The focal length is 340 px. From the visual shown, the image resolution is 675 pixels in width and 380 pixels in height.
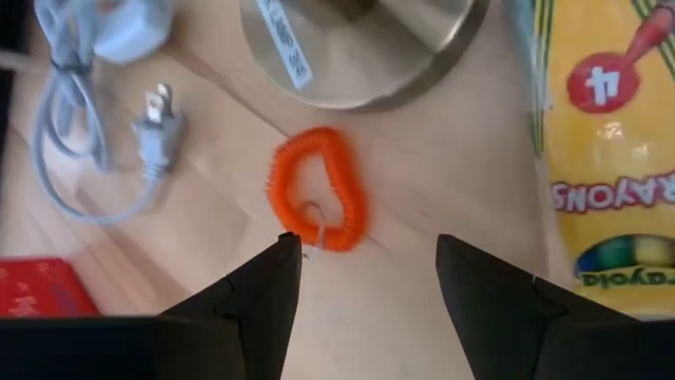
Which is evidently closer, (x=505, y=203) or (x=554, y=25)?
(x=554, y=25)

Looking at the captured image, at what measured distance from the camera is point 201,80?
0.180 metres

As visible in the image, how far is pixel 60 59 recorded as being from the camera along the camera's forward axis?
19.3 centimetres

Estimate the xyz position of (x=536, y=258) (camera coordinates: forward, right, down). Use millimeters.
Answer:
(113, 65, 22)

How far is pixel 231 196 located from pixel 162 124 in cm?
5.3

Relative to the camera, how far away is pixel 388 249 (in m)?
0.138

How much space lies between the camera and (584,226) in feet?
0.296

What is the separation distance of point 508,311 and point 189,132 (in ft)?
0.584

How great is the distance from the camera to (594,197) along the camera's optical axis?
3.47 inches

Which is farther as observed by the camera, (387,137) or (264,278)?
(387,137)

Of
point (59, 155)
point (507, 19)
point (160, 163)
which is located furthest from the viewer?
point (59, 155)

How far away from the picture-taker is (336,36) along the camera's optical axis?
4.80 inches

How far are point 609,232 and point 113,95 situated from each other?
0.263m

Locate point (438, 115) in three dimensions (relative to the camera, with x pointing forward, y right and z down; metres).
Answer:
(0.124, 0.035, -0.028)

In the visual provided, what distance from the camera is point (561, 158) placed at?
0.300 feet

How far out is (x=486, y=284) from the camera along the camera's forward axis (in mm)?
75

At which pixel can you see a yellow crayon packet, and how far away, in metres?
(601, 158), 0.087 metres

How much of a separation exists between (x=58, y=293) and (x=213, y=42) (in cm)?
22.0

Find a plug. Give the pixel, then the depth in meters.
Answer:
[159,138], 0.176 meters
